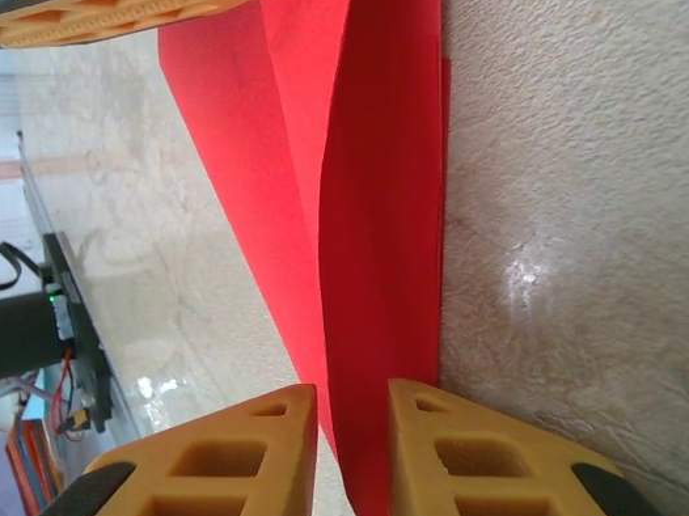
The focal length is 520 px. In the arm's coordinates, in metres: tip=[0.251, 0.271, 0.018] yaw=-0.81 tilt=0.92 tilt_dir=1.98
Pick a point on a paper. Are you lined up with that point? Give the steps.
Paper: pixel (380, 168)
Spot straight below the gripper: (354, 404)
Offset right in the image ≈ 0.002 m
Offset up in the image ≈ 0.043 m
Image right, in the arm's axes = (cos(yaw), sin(yaw)) = (cos(-0.81), sin(-0.81)) = (0.689, -0.724)
Image up, in the arm's axes = (-sin(yaw), cos(yaw)) = (0.724, 0.689)
Move = offset right * image right + offset up * image up = 0.002 * (0.689, -0.724) + 0.043 * (0.724, 0.689) = (0.033, 0.028) m
New position = tip + move = (0.251, 0.271) + (0.033, 0.028) = (0.284, 0.299) m
Length of the move = sqrt(0.033^2 + 0.028^2) = 0.043 m
Lined up (within 0.02 m)? 0.043 >= 0.02, so no
